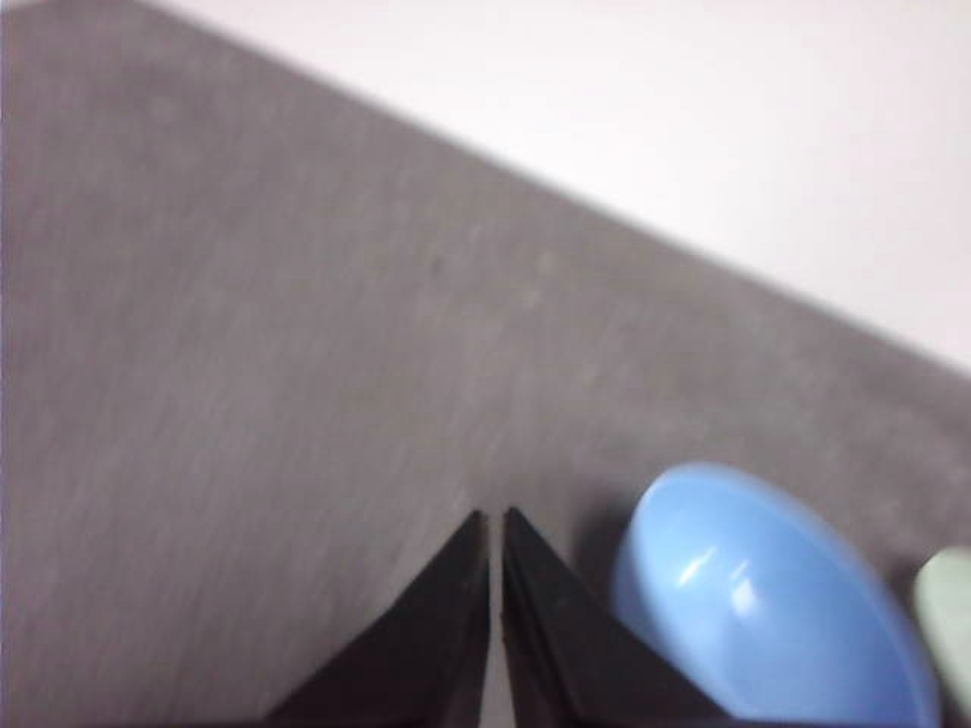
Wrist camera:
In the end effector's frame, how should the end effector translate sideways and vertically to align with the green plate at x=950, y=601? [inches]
Right 11.1 in and down 8.6 in.
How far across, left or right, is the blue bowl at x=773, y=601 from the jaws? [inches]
Right 5.2 in.
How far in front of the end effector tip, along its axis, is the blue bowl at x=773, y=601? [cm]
17.0 cm.
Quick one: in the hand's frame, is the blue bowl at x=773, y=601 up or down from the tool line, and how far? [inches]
Down 6.1 in.
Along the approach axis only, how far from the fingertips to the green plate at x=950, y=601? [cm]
24.8 cm.
